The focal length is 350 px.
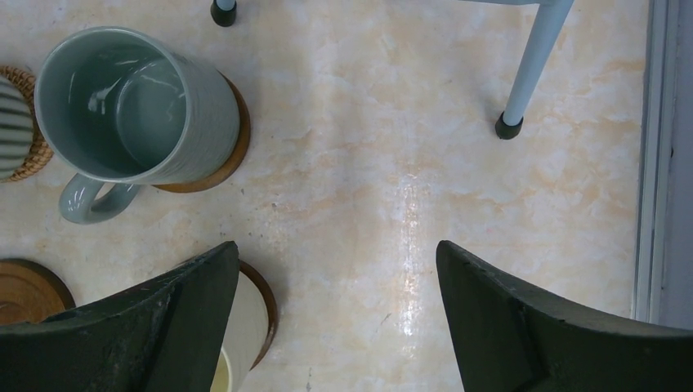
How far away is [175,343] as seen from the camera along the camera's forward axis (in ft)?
0.296

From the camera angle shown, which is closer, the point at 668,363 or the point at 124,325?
the point at 668,363

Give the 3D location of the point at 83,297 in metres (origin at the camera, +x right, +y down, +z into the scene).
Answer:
(-0.232, 0.088, 0.307)

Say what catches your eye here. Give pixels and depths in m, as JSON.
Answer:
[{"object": "woven tan coaster", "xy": [38, 159], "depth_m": 0.295}]

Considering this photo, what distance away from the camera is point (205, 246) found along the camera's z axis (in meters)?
0.306

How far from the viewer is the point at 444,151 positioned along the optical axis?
30.1cm

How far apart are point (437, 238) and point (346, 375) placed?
146 millimetres

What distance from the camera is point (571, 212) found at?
30.3 cm

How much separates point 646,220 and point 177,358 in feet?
1.226

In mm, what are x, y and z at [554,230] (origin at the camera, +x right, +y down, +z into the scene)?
(180, 28, 304)

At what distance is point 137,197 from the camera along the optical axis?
0.993 feet

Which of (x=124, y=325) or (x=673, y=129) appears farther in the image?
(x=673, y=129)

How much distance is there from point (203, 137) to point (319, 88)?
0.368ft

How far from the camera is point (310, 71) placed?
0.975ft

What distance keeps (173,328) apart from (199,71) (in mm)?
193

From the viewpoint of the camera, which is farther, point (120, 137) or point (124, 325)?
point (120, 137)

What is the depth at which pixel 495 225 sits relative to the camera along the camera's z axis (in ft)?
0.998

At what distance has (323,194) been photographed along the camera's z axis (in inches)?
11.92
